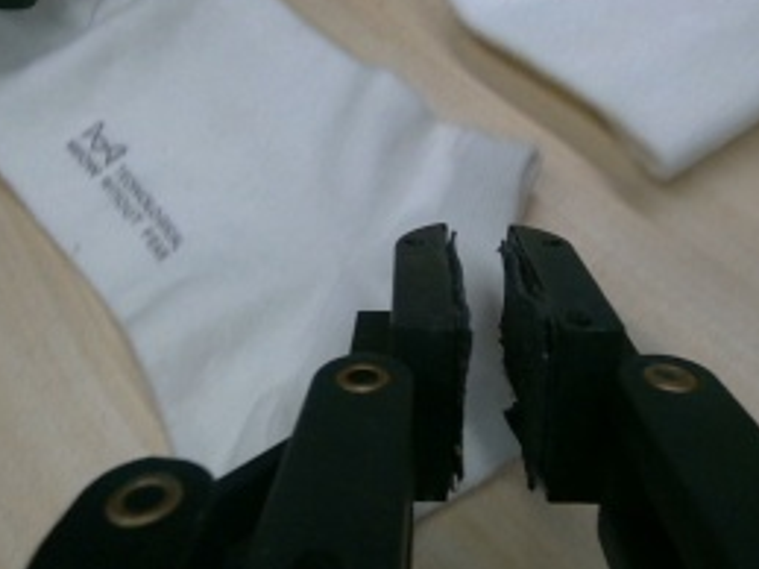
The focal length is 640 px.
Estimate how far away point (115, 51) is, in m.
0.176
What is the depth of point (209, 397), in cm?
12.8
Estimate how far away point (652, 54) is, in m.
0.142
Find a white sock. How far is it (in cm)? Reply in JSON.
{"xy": [221, 159], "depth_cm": 15.6}
